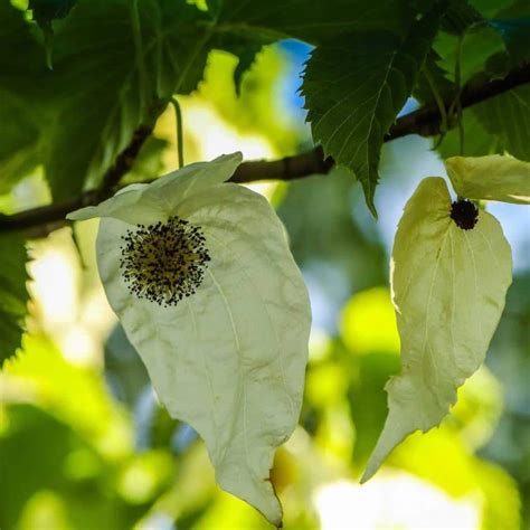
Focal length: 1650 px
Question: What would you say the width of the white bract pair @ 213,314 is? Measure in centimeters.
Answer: 5.7 cm

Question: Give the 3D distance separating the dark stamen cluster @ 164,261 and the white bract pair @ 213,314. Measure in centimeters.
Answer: 3.5 cm

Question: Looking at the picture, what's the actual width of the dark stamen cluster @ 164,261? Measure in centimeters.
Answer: 2.9 cm

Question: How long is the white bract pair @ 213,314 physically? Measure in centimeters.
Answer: 11.5 cm

